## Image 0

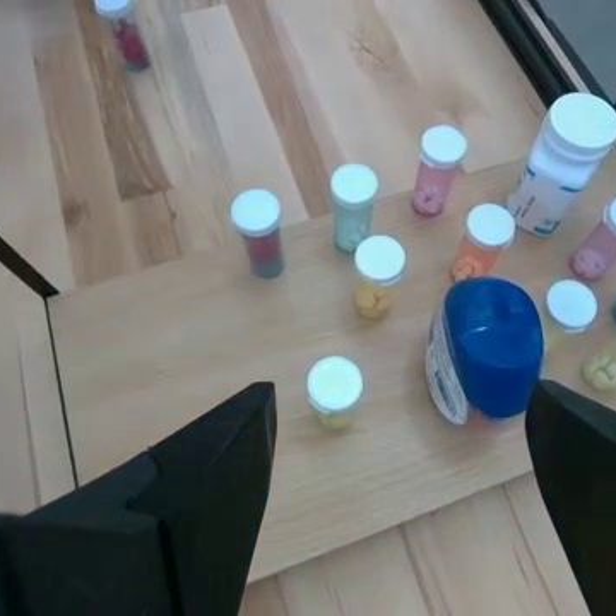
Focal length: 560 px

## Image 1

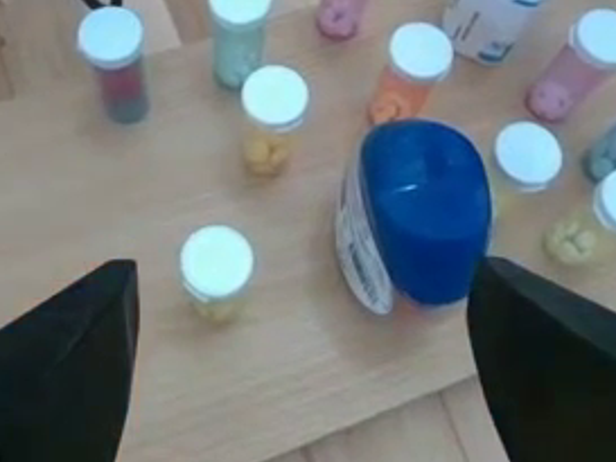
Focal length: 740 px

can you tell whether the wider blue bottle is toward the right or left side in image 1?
Right.
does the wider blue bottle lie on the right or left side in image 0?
Right.
